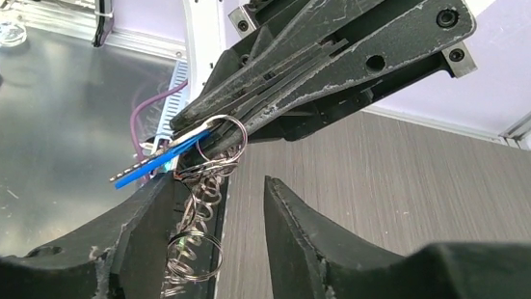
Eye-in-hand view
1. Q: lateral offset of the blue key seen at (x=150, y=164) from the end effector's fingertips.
Left: 2.2 cm
